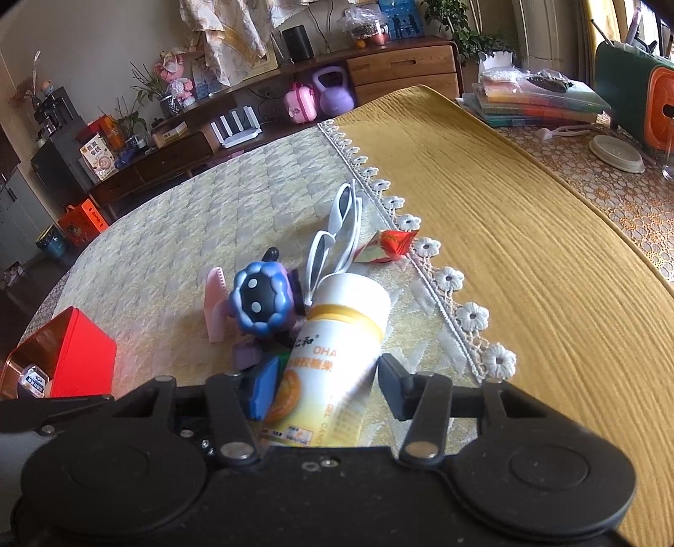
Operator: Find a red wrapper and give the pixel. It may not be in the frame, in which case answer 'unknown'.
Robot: (390, 246)
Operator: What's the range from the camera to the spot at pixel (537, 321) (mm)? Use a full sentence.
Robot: In this image, the depth of the spot at pixel (537, 321) is roughly 161mm.
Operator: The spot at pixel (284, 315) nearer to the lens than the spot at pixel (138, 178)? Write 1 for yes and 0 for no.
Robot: 1
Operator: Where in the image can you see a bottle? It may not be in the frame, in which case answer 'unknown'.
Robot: (337, 349)
